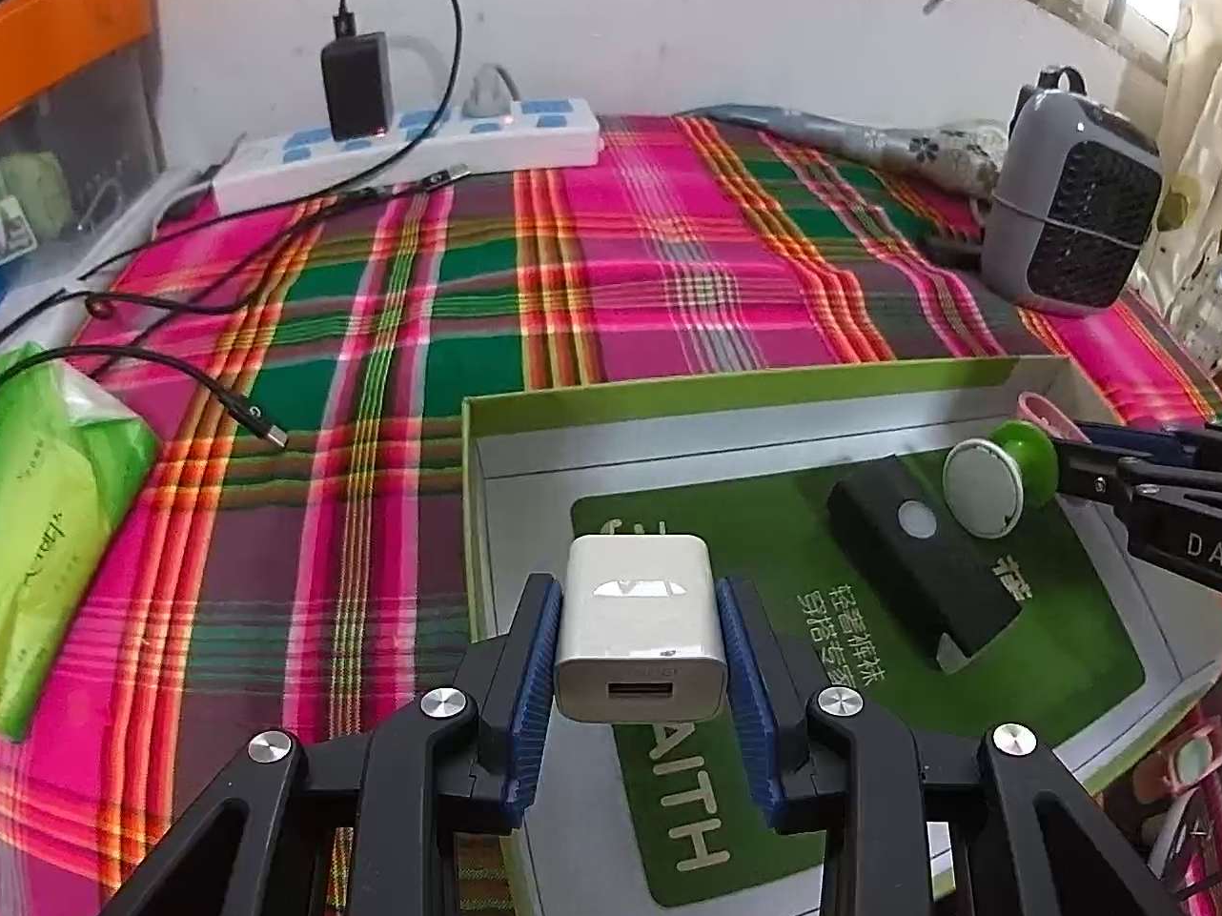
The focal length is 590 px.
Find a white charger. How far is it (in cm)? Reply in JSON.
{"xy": [637, 630], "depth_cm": 10.1}
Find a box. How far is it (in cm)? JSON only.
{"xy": [732, 392], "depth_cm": 17.1}
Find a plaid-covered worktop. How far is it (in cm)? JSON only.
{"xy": [637, 249], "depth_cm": 27.0}
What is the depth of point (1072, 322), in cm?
28.7
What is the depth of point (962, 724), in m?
0.133
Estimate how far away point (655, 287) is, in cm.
24.4
